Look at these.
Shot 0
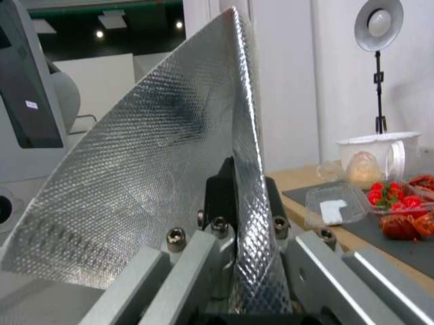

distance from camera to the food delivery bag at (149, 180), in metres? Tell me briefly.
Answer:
Roughly 0.171 meters from the viewpoint.
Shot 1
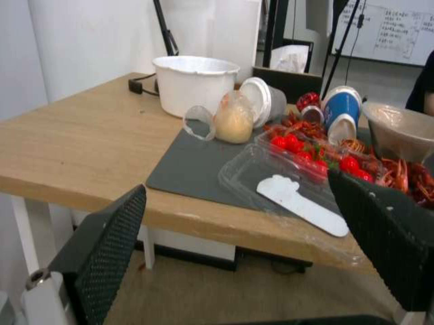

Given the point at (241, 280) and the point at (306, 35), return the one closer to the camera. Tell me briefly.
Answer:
Looks like the point at (241, 280).
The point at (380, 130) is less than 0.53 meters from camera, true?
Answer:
yep
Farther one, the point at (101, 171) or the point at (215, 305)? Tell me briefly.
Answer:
The point at (215, 305) is further.
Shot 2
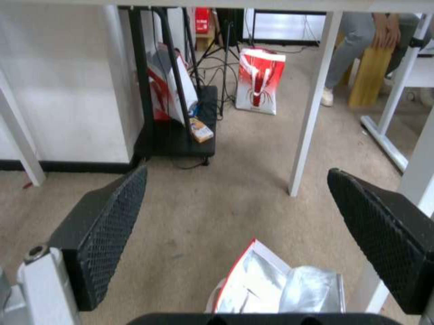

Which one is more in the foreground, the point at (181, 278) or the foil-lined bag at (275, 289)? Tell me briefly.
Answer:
The foil-lined bag at (275, 289), I think.
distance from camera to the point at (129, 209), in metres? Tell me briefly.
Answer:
Roughly 0.094 meters from the viewpoint.
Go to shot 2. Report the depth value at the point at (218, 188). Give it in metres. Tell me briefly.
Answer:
I'd say 1.057 meters.
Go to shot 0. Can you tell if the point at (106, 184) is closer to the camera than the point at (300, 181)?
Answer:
yep
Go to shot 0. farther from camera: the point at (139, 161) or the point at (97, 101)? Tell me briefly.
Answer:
That would be the point at (97, 101).
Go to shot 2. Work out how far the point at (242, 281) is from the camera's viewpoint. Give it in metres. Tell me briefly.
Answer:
About 0.524 meters.
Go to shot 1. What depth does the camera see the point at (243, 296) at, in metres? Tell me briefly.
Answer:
Around 1.048 meters.
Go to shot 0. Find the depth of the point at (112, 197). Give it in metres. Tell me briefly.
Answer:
That's 0.160 meters.
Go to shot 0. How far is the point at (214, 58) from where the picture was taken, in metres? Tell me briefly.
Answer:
The point at (214, 58) sits about 0.155 meters away.
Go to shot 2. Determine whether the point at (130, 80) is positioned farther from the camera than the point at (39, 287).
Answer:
yep
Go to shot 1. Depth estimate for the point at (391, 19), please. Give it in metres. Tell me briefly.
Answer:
Its depth is about 2.178 meters.
